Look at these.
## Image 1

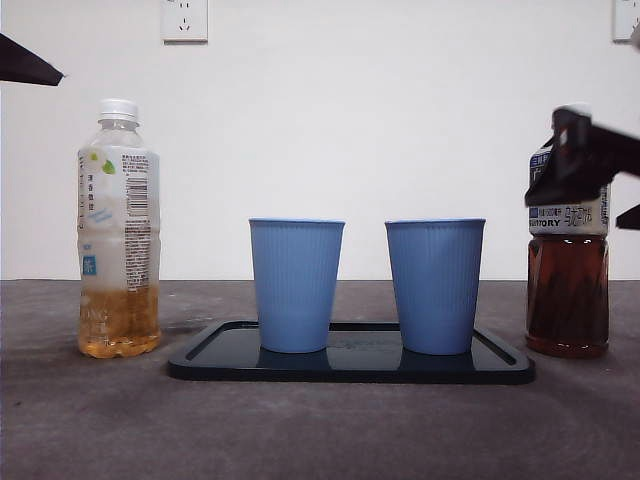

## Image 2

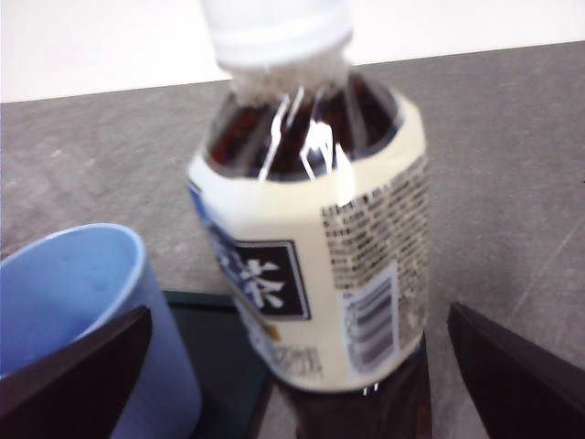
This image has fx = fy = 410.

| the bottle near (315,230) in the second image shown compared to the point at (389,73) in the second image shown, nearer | The bottle near (315,230) in the second image shown |
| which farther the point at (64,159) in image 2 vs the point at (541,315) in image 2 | The point at (64,159) in image 2 |
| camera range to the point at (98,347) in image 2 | 9.5 cm |
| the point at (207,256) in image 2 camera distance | 33.0 cm |
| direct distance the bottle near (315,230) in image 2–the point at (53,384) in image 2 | 6.0 cm |
